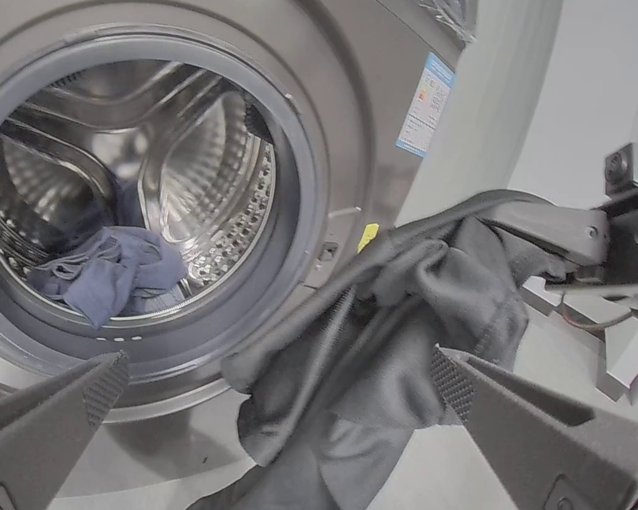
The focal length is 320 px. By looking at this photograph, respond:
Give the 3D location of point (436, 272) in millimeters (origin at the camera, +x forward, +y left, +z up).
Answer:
(155, -56, -9)

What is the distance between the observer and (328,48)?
232mm

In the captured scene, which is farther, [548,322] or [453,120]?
[548,322]

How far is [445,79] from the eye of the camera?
32.9cm

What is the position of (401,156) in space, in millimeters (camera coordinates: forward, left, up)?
(349, -95, 108)

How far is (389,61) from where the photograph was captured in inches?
10.52

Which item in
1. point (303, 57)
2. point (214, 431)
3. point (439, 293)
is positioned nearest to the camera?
point (439, 293)

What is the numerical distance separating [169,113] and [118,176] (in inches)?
4.99

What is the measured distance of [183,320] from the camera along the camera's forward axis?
366mm

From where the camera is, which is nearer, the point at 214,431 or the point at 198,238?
the point at 214,431

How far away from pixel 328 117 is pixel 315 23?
8.4cm

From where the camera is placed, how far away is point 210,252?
59.0 cm

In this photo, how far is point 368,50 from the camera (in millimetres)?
247

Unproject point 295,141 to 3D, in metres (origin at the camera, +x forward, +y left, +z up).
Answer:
(0.258, 0.019, 0.095)

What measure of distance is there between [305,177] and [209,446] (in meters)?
0.41

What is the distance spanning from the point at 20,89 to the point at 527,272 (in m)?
0.30

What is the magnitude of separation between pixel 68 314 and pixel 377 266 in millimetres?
319

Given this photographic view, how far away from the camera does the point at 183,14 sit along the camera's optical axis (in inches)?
6.28

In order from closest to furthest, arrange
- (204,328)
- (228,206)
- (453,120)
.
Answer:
(204,328) → (228,206) → (453,120)

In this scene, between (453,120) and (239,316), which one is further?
(453,120)

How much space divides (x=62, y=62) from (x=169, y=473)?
533 mm

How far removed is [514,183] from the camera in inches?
86.19

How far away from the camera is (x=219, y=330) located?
34.6 centimetres
